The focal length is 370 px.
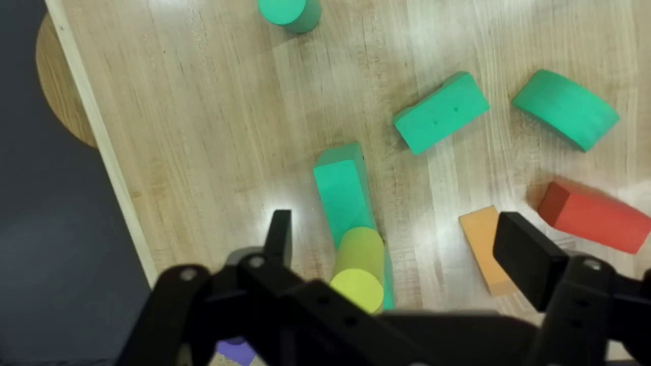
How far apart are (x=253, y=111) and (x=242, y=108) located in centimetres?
1.3

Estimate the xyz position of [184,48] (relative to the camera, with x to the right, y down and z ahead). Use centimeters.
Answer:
(-14.6, -13.9, 38.5)

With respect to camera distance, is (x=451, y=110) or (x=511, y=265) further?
(x=451, y=110)

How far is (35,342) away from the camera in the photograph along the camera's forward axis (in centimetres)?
144.7

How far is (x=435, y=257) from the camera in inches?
16.04

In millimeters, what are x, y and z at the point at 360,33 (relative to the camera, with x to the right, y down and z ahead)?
(33, -142, 352)

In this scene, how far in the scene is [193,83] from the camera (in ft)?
1.29

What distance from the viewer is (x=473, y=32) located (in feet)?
1.10

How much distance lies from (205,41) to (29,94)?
109.5 cm

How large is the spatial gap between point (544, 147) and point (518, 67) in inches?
3.16

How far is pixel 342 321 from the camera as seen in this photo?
0.08 m

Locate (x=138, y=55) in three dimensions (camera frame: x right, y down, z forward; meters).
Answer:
(-0.199, -0.136, 0.396)

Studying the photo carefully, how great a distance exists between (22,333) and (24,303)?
158mm

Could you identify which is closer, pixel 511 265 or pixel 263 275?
pixel 263 275

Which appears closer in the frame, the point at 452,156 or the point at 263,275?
the point at 263,275

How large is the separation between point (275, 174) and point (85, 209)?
42.90 inches

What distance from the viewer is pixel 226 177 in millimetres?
419

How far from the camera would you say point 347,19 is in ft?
1.15

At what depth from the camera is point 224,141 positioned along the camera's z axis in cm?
40.7

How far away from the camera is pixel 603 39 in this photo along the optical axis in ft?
1.06

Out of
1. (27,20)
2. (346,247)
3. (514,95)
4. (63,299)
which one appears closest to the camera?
(346,247)

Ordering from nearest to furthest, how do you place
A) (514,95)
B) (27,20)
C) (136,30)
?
(514,95) → (136,30) → (27,20)

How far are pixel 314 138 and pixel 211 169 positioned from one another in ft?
0.41
